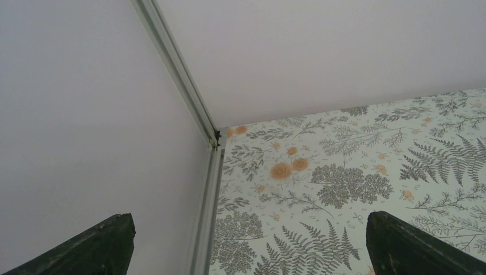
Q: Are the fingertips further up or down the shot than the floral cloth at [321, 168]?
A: down
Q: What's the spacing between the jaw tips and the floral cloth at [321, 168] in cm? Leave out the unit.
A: 39.5
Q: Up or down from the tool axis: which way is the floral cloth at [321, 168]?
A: down
